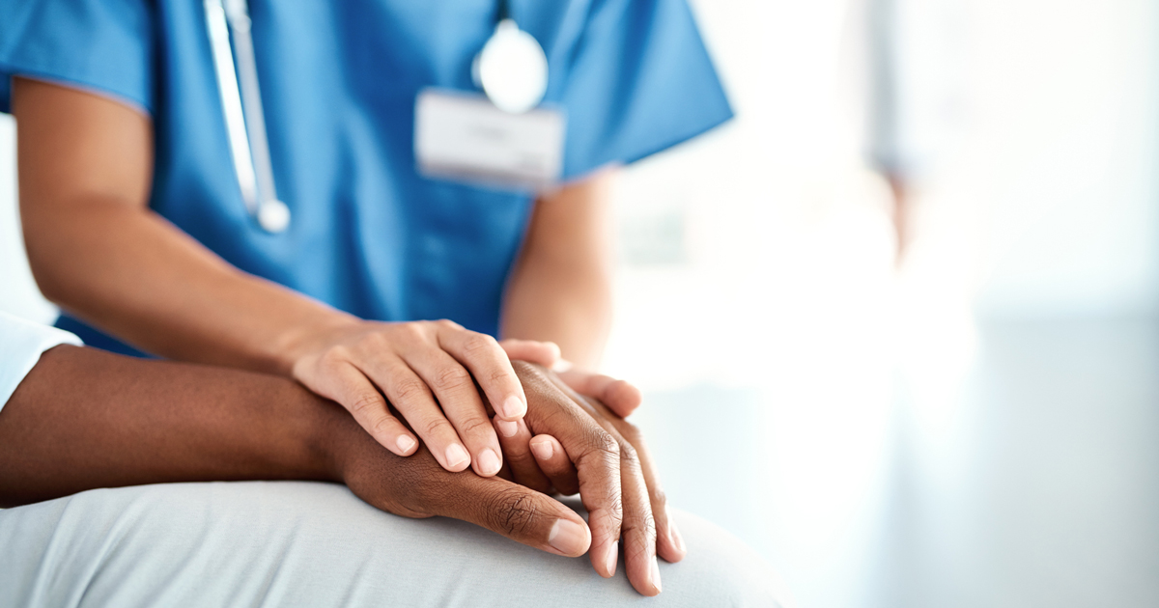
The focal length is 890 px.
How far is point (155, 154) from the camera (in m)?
0.425
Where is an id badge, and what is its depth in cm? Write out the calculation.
Pixel: (487, 141)
Edge pixels: (415, 126), (562, 157)
Apparent size = √((562 - 415)² + (157 - 126)²) = 150 px
Real size ≈ 8.3 cm
Distance = focal length × real size / apparent size = 890 × 8.3 / 150 = 49.2 cm
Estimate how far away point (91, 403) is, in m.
0.287
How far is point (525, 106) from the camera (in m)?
0.486
